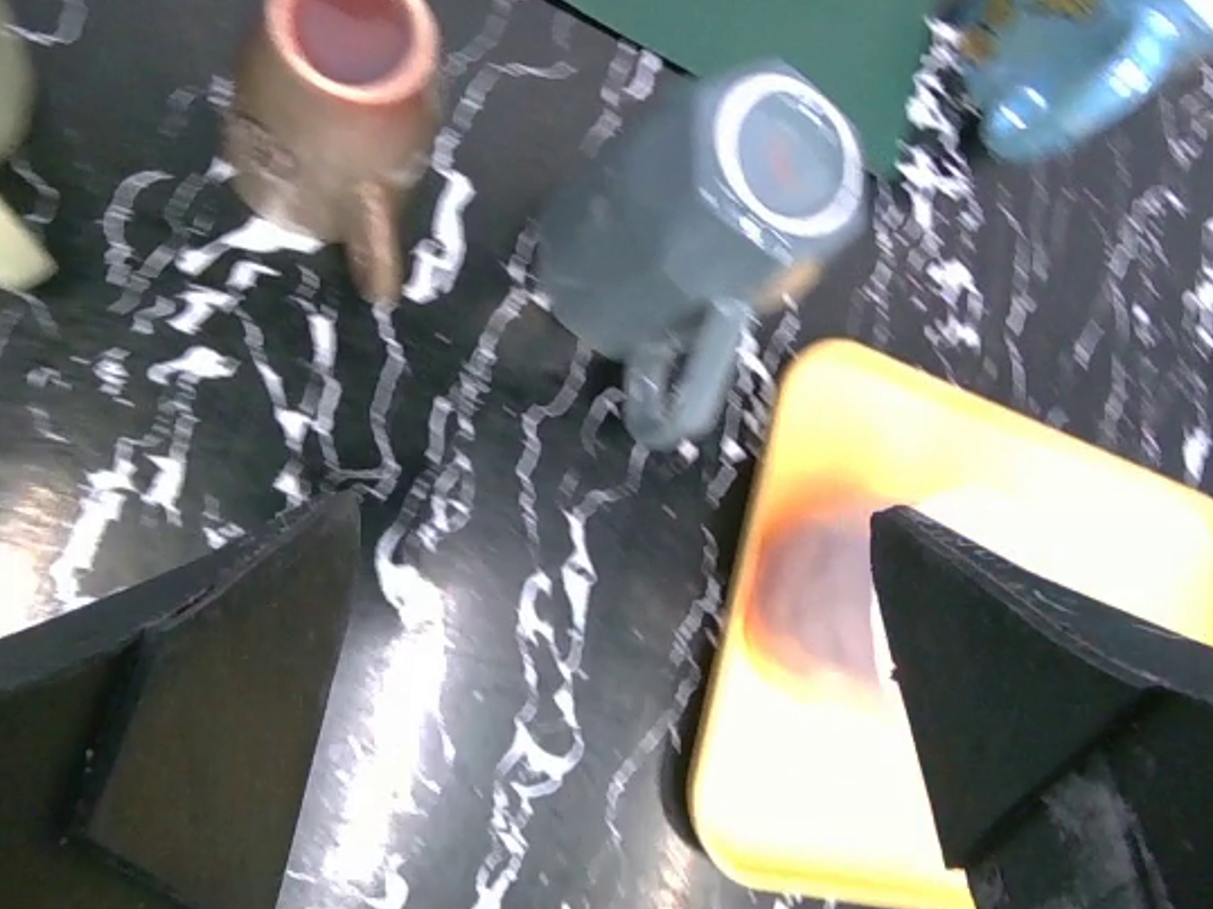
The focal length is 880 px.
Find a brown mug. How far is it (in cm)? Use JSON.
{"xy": [334, 120], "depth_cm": 23.6}
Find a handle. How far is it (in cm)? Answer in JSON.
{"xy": [663, 413], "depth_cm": 30.3}
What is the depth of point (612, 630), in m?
0.33
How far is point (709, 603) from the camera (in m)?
0.35
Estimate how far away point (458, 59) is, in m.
0.33
